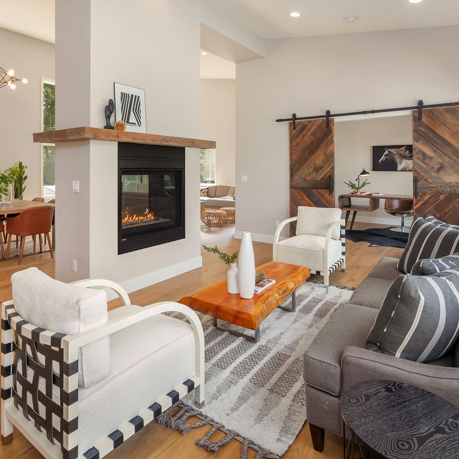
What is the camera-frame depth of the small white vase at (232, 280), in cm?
272.5
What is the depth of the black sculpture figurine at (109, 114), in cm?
352.7
